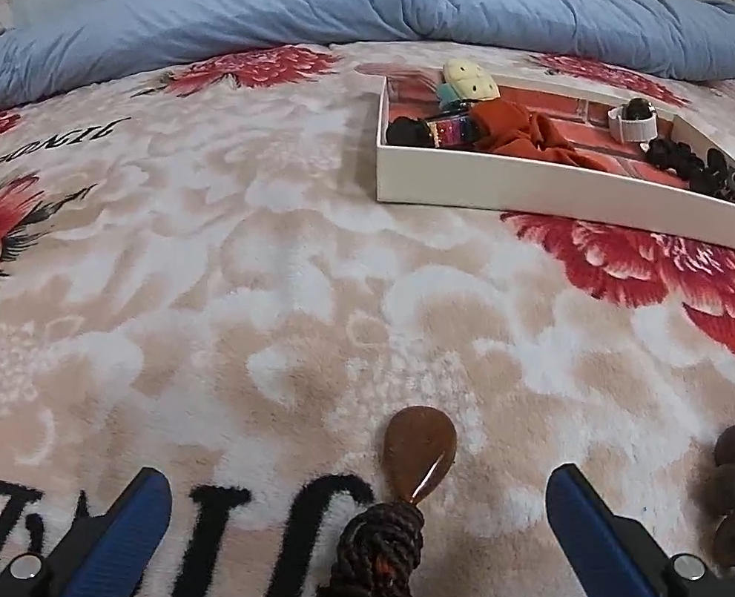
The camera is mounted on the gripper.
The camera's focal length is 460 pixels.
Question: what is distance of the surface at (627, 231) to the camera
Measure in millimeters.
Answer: 253 millimeters.

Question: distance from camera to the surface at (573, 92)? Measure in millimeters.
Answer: 412 millimeters.

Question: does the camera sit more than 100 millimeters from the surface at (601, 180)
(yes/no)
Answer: Yes.

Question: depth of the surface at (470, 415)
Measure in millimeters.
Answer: 155 millimeters.

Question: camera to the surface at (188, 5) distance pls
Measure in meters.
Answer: 0.637 meters.

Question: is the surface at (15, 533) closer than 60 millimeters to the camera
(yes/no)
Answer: No.

